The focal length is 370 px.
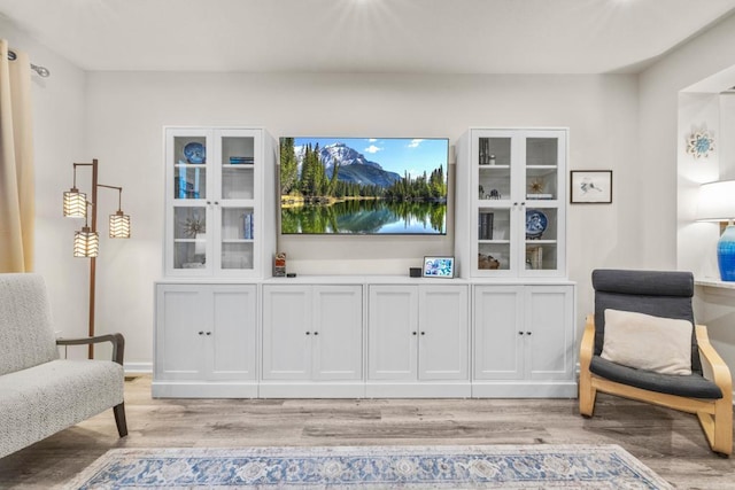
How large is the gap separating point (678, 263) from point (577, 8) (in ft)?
6.91

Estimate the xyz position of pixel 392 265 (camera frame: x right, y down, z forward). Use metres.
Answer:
(0.22, 0.19, 3.38)

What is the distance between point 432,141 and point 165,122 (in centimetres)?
240

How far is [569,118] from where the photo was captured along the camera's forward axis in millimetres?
3381

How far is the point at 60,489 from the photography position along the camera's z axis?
5.98 ft

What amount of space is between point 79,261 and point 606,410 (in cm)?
446

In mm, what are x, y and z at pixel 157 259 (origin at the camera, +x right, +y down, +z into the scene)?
(-1906, 136, 3381)

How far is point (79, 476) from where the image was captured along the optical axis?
75.6 inches

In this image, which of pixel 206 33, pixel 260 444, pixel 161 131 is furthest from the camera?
pixel 161 131

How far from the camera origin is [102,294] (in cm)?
337

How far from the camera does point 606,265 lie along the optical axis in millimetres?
3375

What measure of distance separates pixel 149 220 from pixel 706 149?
476 centimetres

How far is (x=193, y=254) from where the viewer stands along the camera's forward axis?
9.75 ft

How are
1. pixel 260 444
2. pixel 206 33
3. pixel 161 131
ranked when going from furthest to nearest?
pixel 161 131 → pixel 206 33 → pixel 260 444

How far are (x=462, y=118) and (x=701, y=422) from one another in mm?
2789

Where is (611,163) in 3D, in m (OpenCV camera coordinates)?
(2.22, -0.74, 3.38)

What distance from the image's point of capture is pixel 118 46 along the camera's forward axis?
294cm

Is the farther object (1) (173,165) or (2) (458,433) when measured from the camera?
(1) (173,165)

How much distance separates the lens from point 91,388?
2100 mm

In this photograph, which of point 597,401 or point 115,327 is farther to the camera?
point 115,327

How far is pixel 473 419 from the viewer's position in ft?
8.38

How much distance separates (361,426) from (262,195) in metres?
1.85

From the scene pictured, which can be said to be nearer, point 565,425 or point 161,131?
point 565,425
